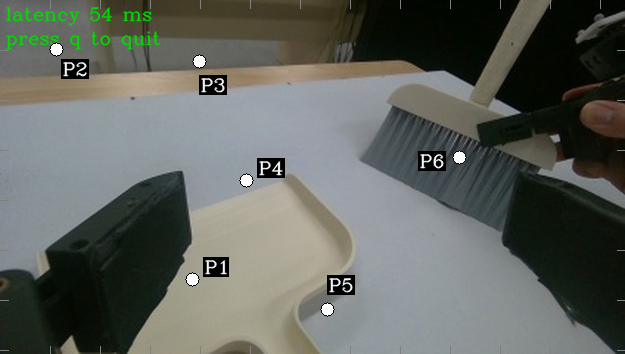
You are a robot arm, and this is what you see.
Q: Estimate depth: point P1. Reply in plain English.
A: From where the picture was taken, point P1 is about 19.4 centimetres away.
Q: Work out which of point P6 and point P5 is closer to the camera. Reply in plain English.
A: Of point P6 and point P5, the one in front from the camera's view is point P5.
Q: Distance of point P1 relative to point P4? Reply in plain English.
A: Measured point to point, point P4 and point P1 are 10.2 centimetres apart.
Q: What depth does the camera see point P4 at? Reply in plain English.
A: Seen from the camera, point P4 lies at a depth of 27.6 centimetres.
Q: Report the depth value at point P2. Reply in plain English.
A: Point P2 sits 180.8 centimetres from the camera.
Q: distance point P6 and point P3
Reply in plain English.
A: Going straight from point P6 to point P3 covers 154.8 centimetres.
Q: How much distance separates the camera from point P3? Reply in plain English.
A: Seen from the camera, point P3 lies at a depth of 157.6 centimetres.
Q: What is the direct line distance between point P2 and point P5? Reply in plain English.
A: In the real scene, point P2 and point P5 are separated by 232.2 centimetres, point to point.
